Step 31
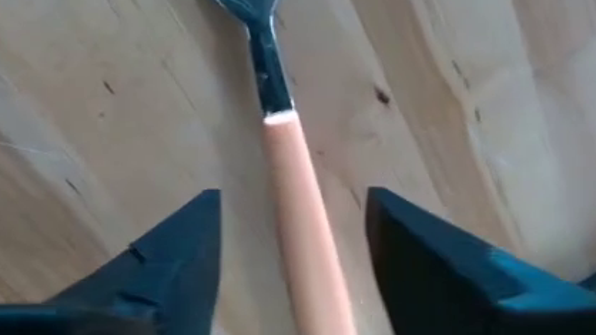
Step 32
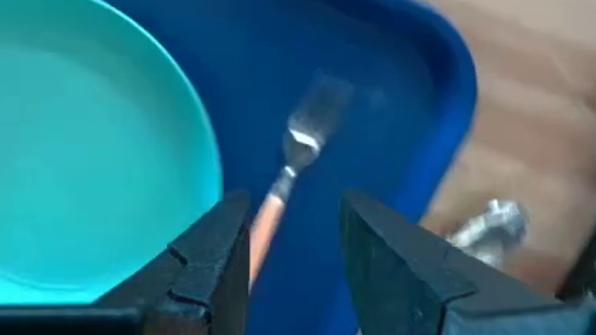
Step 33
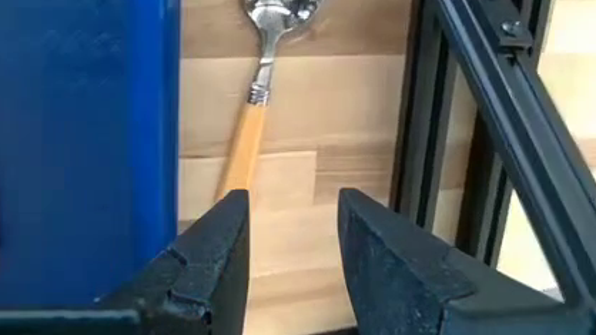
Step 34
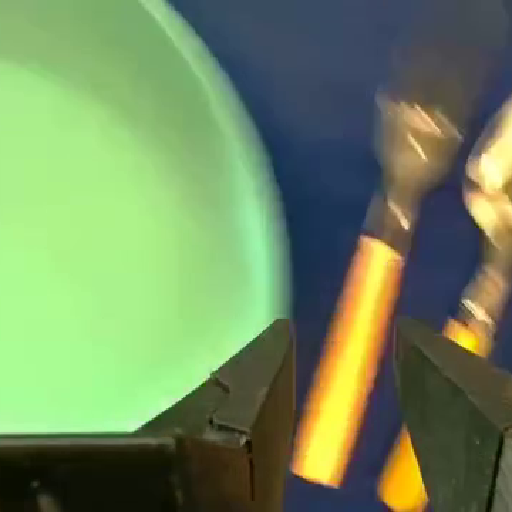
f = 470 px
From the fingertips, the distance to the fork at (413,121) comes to 3.9 inches.
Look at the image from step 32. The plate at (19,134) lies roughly 11.1 inches from the fingertips.
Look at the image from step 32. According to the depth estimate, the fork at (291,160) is 12.8 inches from the camera.
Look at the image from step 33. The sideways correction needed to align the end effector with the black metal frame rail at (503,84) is 3.9 inches to the right.
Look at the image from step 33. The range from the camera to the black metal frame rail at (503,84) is 7.9 inches.
